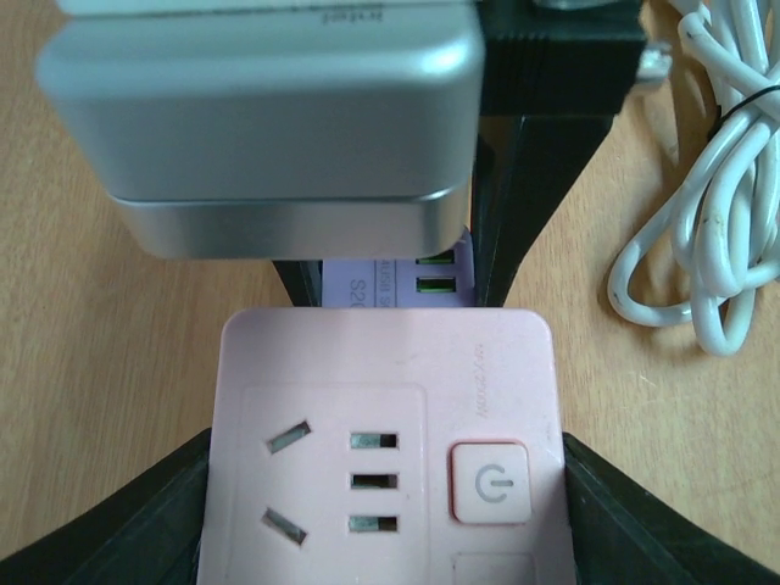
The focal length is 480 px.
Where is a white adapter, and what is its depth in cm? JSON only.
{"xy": [388, 445], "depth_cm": 7.9}
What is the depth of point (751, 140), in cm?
15.7
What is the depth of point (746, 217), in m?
0.160
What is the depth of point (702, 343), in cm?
15.5
